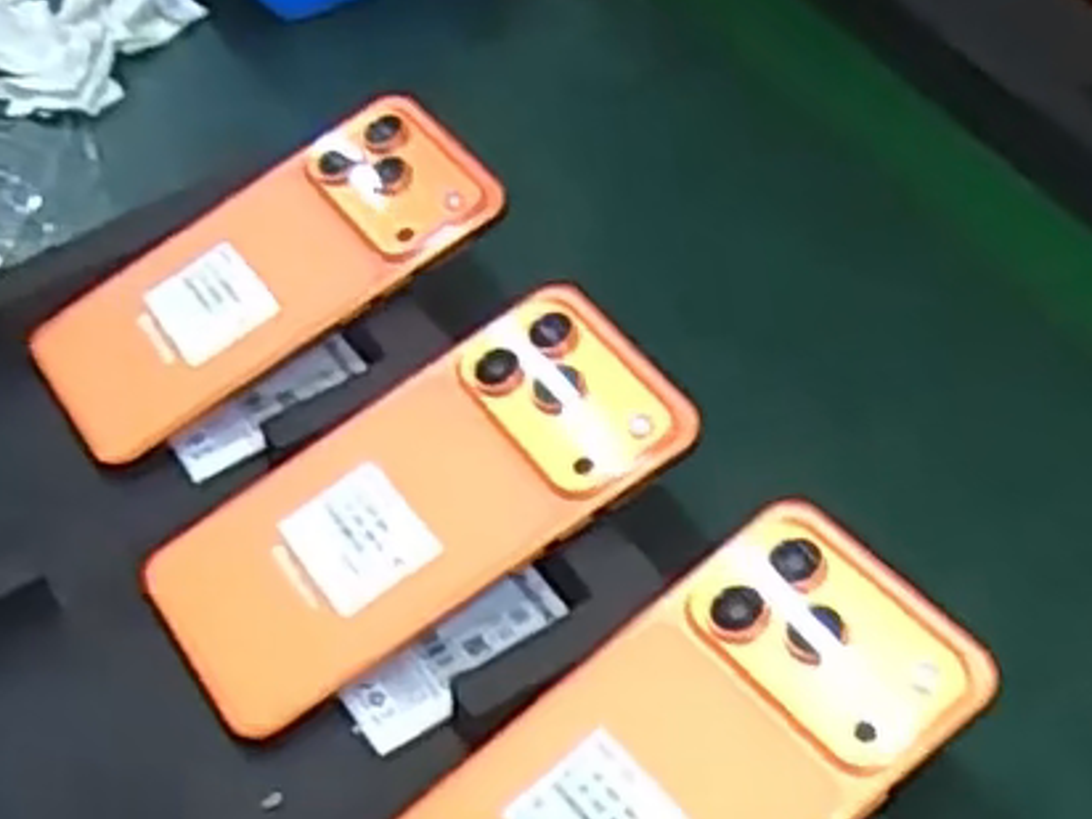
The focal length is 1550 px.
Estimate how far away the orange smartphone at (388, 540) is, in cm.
47.5
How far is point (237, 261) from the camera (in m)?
0.536
